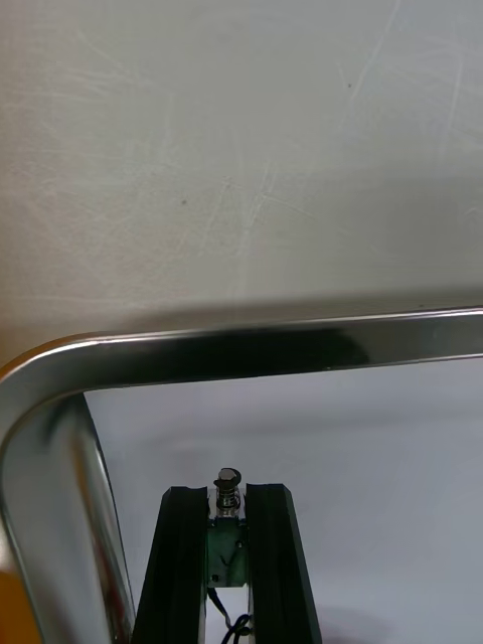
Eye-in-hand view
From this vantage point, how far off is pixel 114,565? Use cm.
12.5 cm.
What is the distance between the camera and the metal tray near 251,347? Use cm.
8.1 cm.
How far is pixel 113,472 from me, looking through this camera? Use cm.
12.2 cm.
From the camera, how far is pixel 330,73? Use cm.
9.3 cm.
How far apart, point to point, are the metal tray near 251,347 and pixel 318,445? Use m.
0.059 m.
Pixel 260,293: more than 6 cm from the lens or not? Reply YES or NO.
YES.
